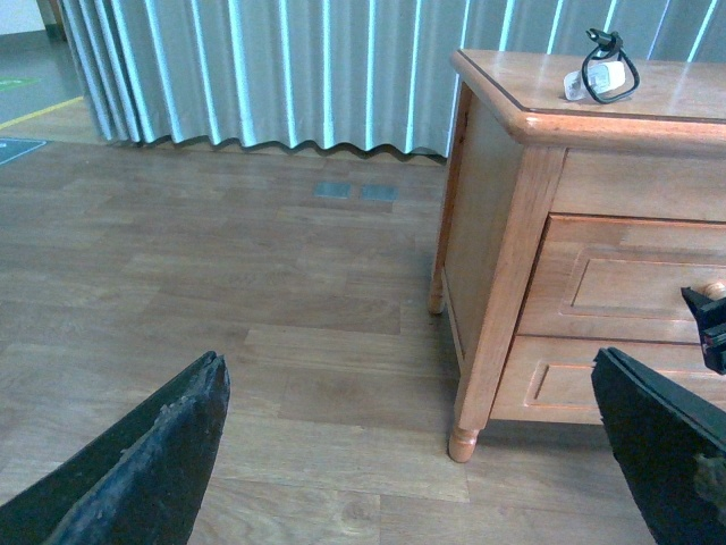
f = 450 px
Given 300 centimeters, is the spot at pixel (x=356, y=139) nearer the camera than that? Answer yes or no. Yes.
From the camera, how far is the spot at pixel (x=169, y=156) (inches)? That's 71.2 inches.
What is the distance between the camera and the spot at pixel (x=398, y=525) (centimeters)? Approximately 59.9 centimeters.
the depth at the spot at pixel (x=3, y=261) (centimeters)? Approximately 110.7 centimeters.
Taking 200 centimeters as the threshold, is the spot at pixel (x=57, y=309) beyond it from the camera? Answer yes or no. No.
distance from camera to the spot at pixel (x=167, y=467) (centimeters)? About 7.4 centimeters.
